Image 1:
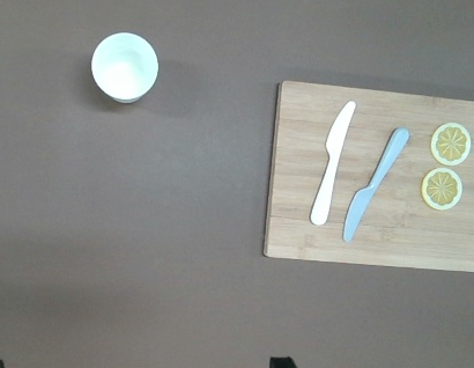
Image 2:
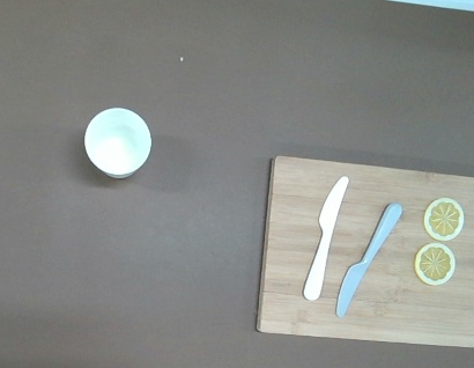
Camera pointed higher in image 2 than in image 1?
Yes
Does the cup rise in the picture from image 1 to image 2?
No
